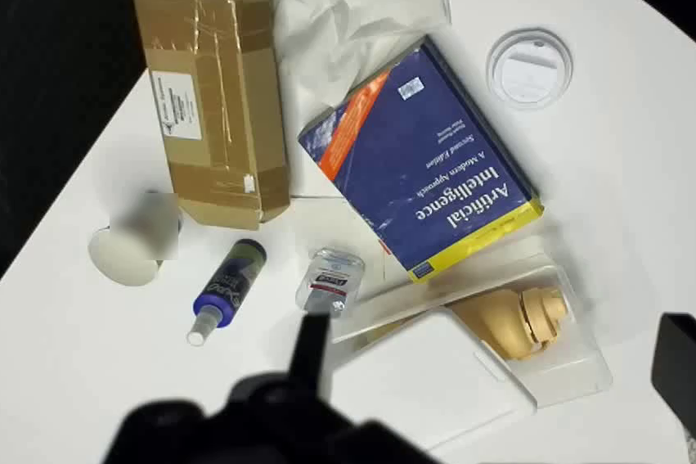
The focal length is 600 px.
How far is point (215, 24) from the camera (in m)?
0.628
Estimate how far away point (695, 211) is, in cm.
72.8
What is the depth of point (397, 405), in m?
0.793
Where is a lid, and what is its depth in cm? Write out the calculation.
Position in the image: (527, 63)
Edge pixels: (487, 68), (571, 68)
Size in pixels = 571 - 487 = 84 px
Real size ~ 9.0 cm
Depth = focal length * real size / size in pixels = 600 * 9.0 / 84 = 64.3 cm
